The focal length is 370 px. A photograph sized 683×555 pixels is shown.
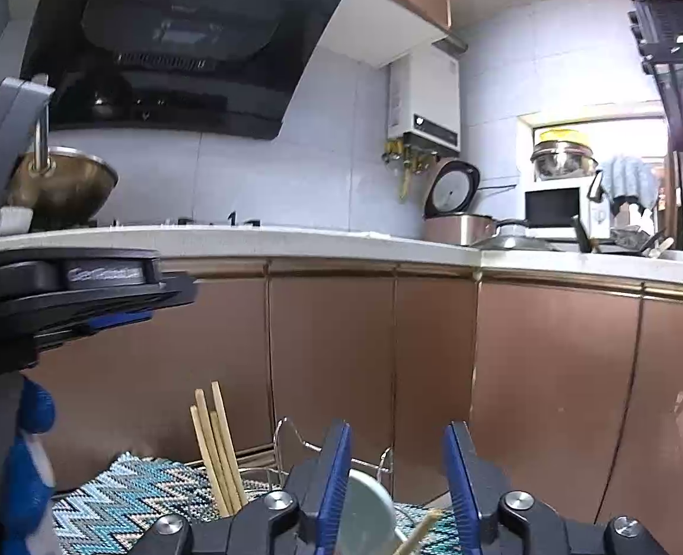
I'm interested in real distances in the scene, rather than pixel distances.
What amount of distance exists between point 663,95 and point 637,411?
0.839 m

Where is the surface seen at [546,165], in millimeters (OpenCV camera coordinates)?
(813, -498, 1292)

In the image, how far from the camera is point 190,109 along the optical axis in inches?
37.98

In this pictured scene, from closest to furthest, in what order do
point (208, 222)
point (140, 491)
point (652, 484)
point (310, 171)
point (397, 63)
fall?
point (140, 491) < point (652, 484) < point (208, 222) < point (310, 171) < point (397, 63)

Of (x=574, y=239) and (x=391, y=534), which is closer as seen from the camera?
(x=391, y=534)

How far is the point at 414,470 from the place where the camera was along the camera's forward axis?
0.837 metres

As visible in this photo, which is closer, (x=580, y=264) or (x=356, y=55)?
(x=580, y=264)

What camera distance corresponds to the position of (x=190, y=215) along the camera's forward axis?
42.08 inches

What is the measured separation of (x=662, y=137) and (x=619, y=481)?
127.0 centimetres

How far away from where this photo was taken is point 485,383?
3.007ft

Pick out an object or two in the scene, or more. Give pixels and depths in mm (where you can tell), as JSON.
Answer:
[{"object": "pale blue-white spoon", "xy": [363, 533]}, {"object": "wire utensil rack", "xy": [294, 438]}, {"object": "chopsticks", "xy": [217, 456], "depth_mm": 216}]

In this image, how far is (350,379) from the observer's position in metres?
0.715

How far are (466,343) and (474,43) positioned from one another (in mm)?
1653

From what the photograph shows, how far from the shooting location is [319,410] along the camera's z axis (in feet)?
2.207

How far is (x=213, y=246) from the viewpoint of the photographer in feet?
1.799

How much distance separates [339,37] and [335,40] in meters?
0.025

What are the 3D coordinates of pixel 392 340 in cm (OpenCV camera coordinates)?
(10.9, 13.6, 77.7)

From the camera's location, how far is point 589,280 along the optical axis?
27.36 inches
